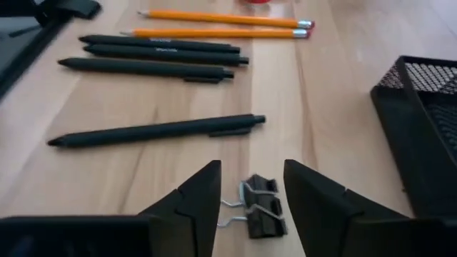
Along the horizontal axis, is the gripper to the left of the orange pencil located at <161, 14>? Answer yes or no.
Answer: no
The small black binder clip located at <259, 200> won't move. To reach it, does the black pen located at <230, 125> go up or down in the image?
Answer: down
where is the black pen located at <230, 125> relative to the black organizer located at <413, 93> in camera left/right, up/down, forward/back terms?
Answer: 0.120 meters left, 0.020 meters down, 0.013 meters forward
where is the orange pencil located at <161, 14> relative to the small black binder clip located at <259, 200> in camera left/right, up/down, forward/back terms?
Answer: 0.089 meters left, 0.161 meters up, 0.101 meters forward
